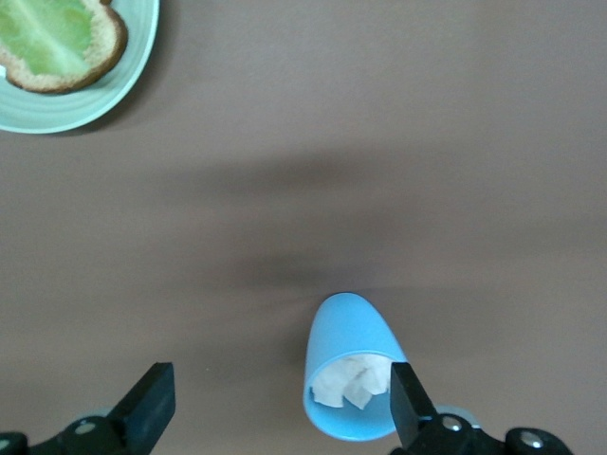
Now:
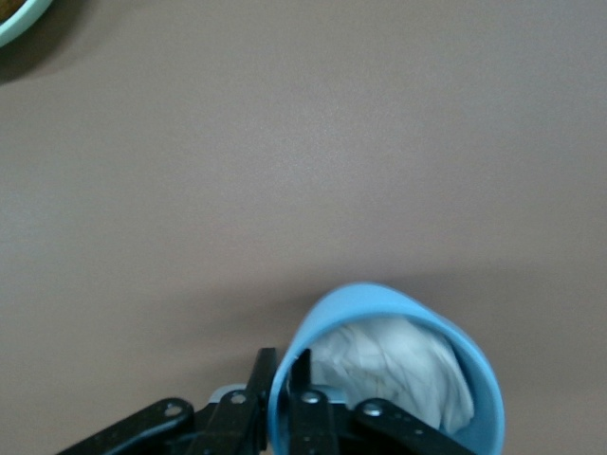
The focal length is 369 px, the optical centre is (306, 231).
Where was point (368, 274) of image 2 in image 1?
[353, 284]
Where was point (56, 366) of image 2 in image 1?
[137, 329]
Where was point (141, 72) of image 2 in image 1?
[199, 135]
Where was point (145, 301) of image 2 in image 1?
[200, 293]
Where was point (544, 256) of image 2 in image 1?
[466, 279]
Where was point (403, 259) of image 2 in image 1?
[377, 276]
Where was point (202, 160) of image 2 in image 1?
[244, 203]
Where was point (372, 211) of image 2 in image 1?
[360, 246]
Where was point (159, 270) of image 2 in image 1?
[211, 274]
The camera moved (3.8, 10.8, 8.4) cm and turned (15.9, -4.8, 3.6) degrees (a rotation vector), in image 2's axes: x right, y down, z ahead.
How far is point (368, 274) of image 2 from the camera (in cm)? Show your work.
Match in image 1: (353, 284)
Lens distortion: small
With the camera's turn undone = (353, 284) rotated by (-15.9, 4.8, -3.6) degrees = (397, 393)
Disparity in y = 393 - 274 = 119 px
Pixels from centre = 393 - 231 = 162 px
Depth = (focal length * move down - pixels from centre * move ahead) / disparity = (369 * 10.8 - 162 * 8.4) / 119 = (3985.2 - 1360.8) / 119 = 2624.4 / 119 = 22.1 cm
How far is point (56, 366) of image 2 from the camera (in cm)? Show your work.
Match in image 1: (137, 329)
Lens distortion: small
With the camera's turn undone = (137, 329) rotated by (-15.9, 4.8, -3.6) degrees = (165, 456)
Disparity in x = 165 - 56 = 109 px
Pixels from centre = 165 - 306 = -141 px
Depth = (focal length * move right - pixels from centre * move ahead) / disparity = (369 * 3.8 - (-141) * 8.4) / 109 = (1402.2 - (-1184.4)) / 109 = 2586.6 / 109 = 23.7 cm
